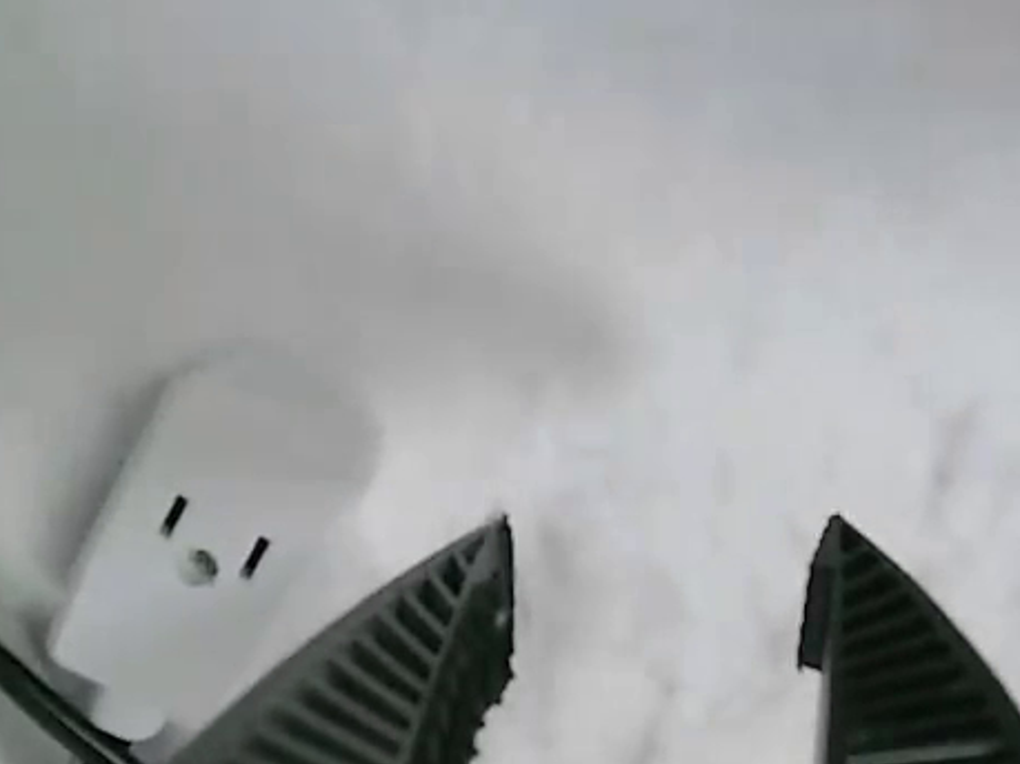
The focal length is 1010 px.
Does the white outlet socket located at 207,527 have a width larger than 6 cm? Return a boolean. False
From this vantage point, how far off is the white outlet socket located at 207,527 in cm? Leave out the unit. 13.5
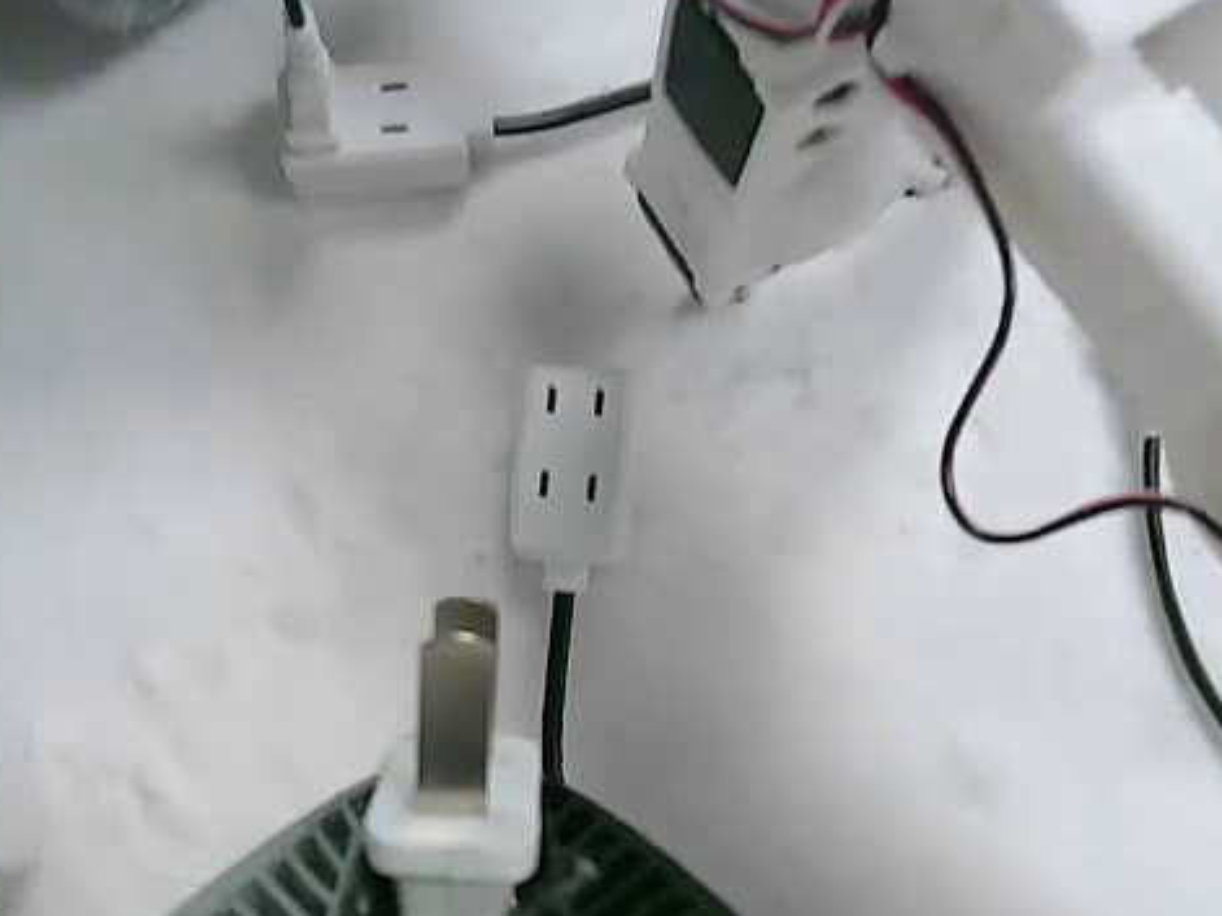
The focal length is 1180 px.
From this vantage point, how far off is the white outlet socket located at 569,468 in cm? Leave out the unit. 29.8
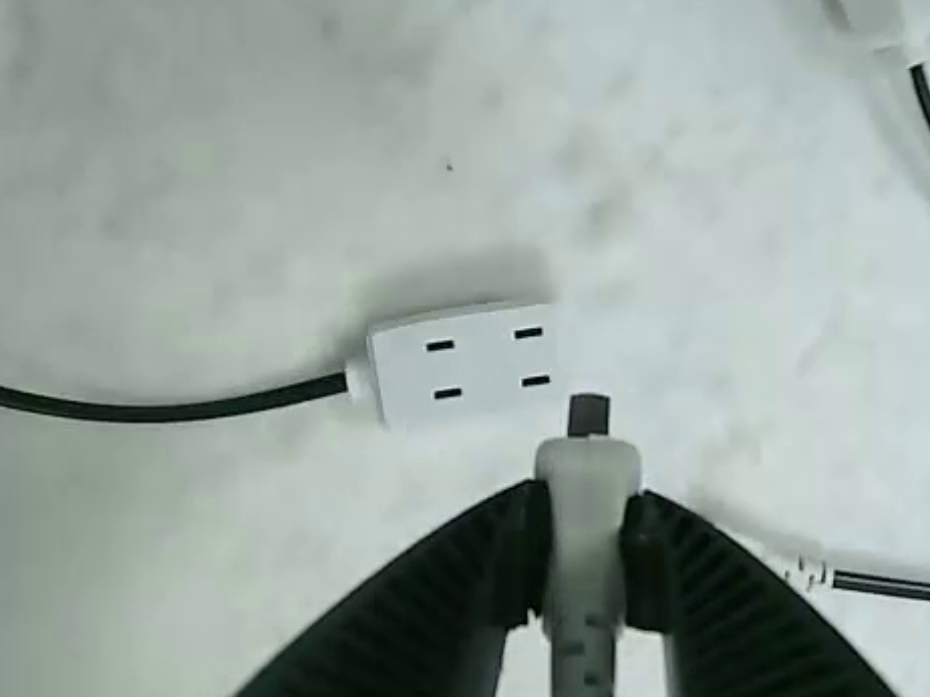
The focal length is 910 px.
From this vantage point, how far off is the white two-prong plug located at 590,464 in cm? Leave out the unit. 13.3
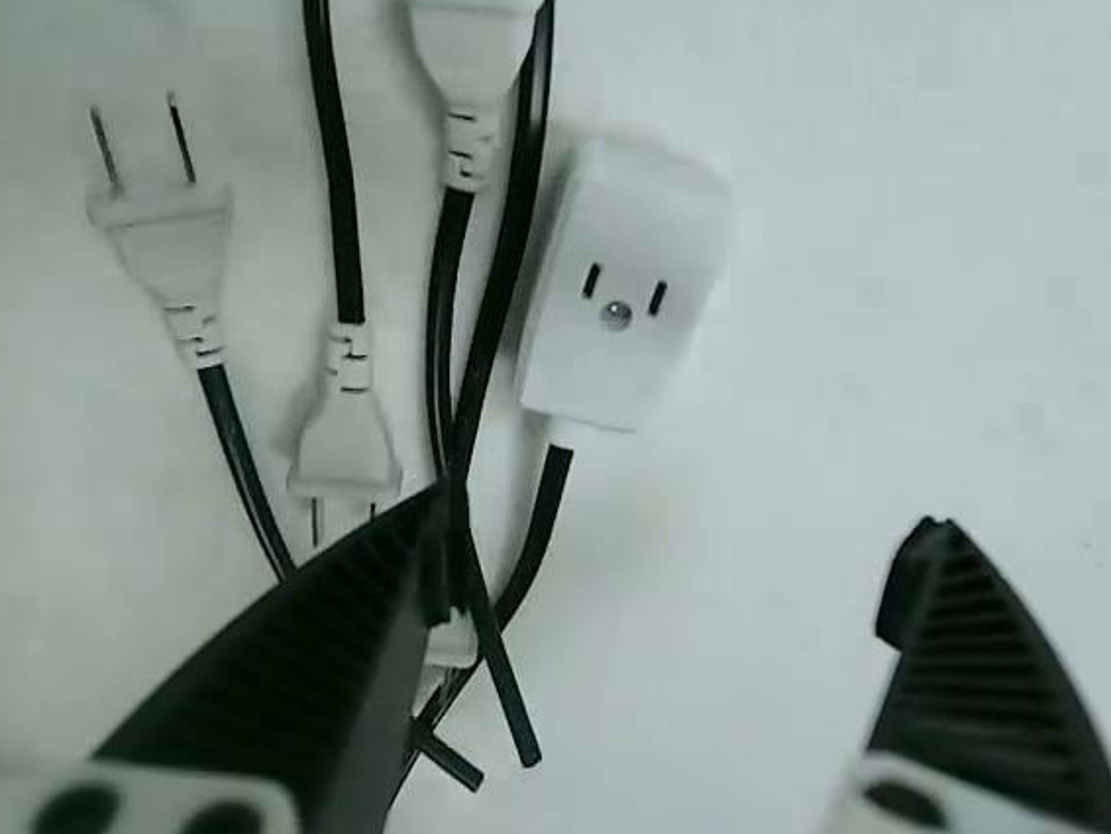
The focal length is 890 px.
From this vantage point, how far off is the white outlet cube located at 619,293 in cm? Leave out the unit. 16.3
